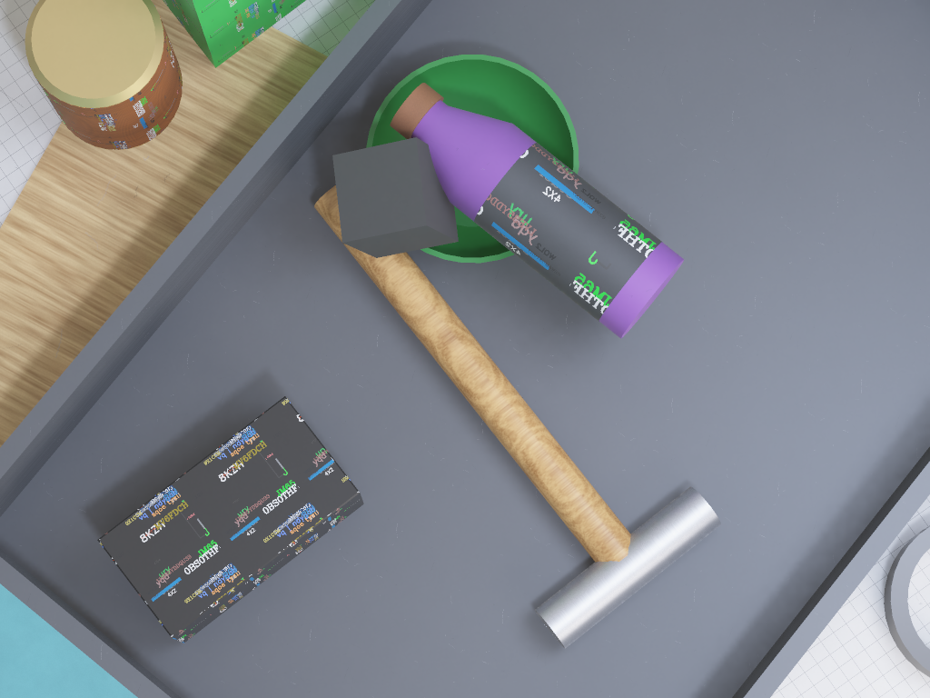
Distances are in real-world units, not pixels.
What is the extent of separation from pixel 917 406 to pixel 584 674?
240mm

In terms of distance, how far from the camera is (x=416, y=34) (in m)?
1.56

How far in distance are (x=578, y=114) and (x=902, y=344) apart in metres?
0.22

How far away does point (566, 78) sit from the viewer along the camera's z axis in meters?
1.56

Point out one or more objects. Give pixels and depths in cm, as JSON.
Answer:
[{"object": "can", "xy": [105, 68], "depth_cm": 144.8}, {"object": "bottle", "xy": [541, 210], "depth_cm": 144.4}]

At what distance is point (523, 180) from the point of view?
144.6cm

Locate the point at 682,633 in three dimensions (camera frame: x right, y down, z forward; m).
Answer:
(0.120, 0.157, 1.513)

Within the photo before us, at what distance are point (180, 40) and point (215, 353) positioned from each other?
183 millimetres

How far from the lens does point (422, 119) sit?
1465mm

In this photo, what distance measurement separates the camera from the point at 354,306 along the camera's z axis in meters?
1.54

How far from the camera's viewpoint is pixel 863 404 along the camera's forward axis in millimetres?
1532

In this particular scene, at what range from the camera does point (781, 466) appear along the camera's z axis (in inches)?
60.10

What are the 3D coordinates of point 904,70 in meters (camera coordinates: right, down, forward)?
(0.251, -0.159, 1.560)

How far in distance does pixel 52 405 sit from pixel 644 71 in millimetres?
387

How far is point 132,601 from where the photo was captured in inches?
59.60
